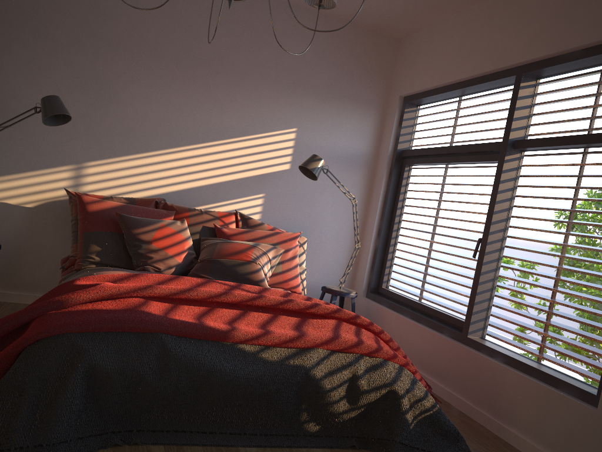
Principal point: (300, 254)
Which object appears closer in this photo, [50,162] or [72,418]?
[72,418]

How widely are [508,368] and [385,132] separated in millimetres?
2674

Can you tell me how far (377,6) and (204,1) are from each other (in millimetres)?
1448

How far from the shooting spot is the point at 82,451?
2.13m

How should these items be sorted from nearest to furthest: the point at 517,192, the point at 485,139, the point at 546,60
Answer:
the point at 546,60 → the point at 517,192 → the point at 485,139

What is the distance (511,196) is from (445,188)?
78 cm

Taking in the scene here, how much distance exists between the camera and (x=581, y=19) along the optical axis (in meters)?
3.02

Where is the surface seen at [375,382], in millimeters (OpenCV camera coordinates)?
(389, 665, 2703)

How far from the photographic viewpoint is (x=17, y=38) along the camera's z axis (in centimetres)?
395

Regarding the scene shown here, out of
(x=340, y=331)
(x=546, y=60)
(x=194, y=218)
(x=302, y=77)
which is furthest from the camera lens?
(x=302, y=77)

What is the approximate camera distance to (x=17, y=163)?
4.07m

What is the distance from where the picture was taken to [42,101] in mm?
3526

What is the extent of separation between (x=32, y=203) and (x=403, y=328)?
3.15m

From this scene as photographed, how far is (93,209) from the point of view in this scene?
374 centimetres

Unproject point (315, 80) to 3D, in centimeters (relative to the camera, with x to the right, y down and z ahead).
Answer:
(14, -160, 479)

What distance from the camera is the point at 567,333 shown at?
9.95 feet

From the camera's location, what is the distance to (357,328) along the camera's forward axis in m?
3.00

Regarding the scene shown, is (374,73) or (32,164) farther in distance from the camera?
(374,73)

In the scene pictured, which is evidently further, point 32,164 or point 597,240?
point 32,164

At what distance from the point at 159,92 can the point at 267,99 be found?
937mm

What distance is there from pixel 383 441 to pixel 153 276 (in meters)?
1.53

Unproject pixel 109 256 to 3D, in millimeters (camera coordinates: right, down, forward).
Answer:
(-1343, 16, 3643)

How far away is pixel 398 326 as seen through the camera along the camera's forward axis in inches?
172
